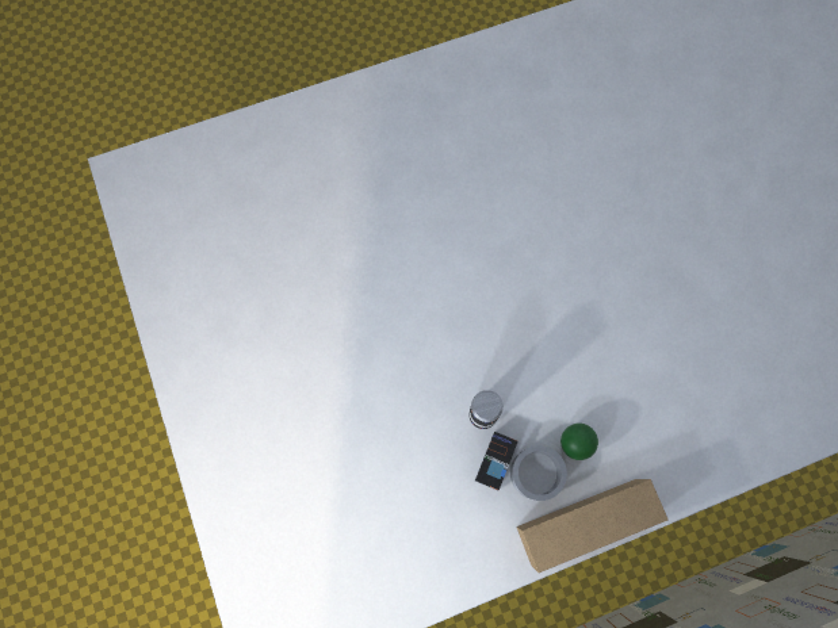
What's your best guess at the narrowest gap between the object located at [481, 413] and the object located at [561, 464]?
~7.0 cm.
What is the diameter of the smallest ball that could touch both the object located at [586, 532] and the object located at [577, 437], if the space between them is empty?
~6.6 cm.
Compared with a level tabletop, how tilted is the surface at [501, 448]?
~0°.
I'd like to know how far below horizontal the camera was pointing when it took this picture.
~73°.
